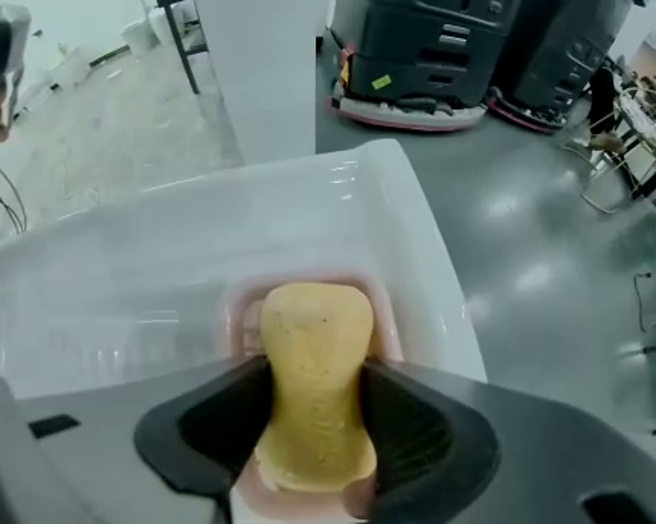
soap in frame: Yes
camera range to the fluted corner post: No fluted corner post in view
